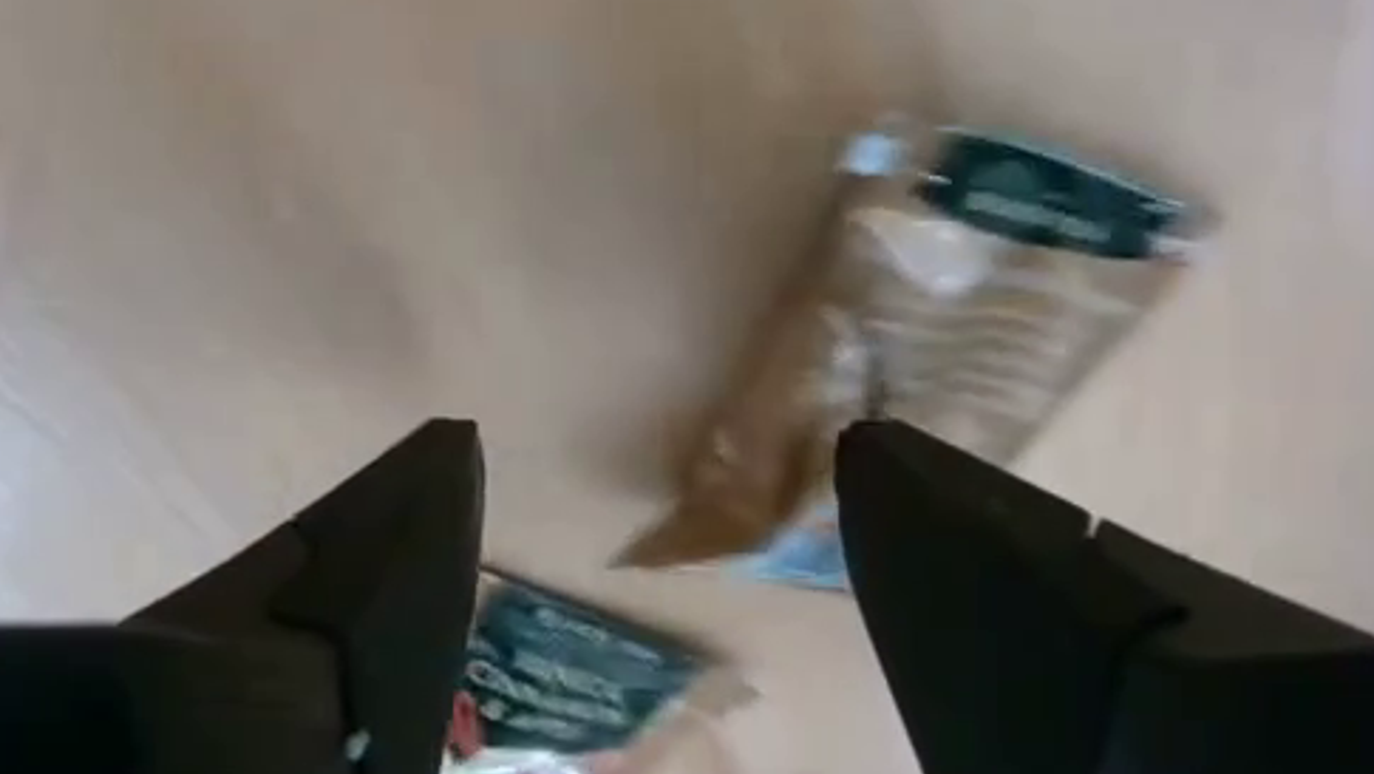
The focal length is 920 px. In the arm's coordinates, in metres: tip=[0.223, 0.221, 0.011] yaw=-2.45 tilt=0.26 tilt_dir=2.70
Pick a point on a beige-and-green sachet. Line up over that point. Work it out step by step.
Beige-and-green sachet: pixel (950, 335)
Spot straight below the gripper: (631, 330)
Offset right in the picture ~ 0.043 m
Offset up in the picture ~ -0.001 m
Picture right, in the arm's axes = (cos(yaw), sin(yaw)) = (cos(-2.45), sin(-2.45)) = (-0.770, -0.638)
Picture up, in the arm's axes = (-sin(yaw), cos(yaw)) = (0.638, -0.770)
Move = offset right * picture right + offset up * picture up = 0.043 * (-0.770, -0.638) + (-0.001) * (0.638, -0.770) = (-0.034, -0.027) m
New position = tip + move = (0.223, 0.221) + (-0.034, -0.027) = (0.189, 0.194) m
Distance to move = sqrt((-0.034)**2 + (-0.027)**2) = 0.043 m
Already lined up (within 0.02 m)? 0.043 >= 0.02, so no
